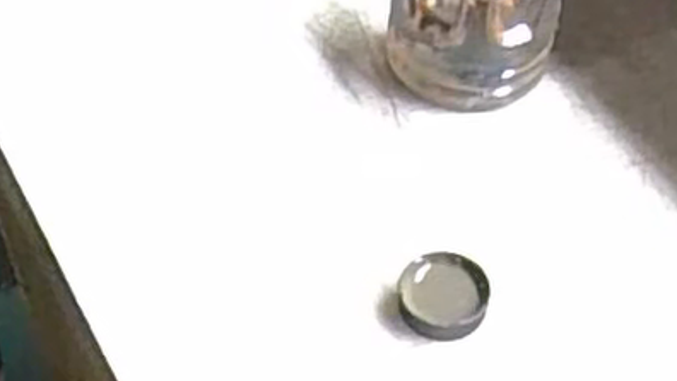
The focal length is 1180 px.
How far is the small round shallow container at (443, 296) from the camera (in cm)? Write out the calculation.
Opposite edges: (395, 295), (490, 295)
Actual size ≈ 3.2 cm
Size in pixels = 490 - 395 = 95 px
Distance = focal length · actual size / size in pixels = 1180 · 3.2 / 95 = 39.7 cm
